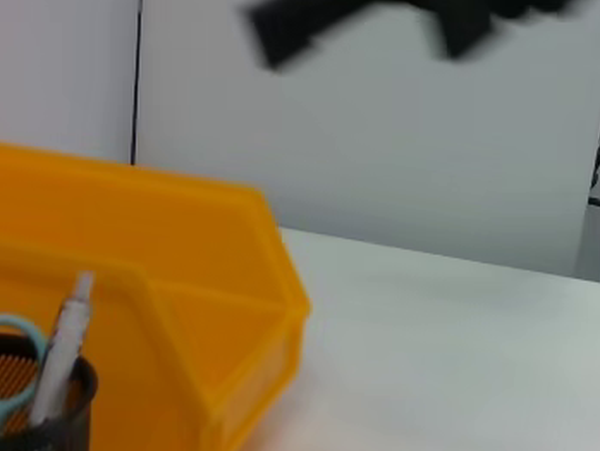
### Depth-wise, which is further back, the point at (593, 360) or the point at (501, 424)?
point at (593, 360)

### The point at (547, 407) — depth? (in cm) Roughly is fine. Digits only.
61

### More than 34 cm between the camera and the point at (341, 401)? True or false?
True.

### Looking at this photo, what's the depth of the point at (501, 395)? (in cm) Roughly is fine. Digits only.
62

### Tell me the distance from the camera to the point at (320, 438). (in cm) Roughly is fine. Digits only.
55

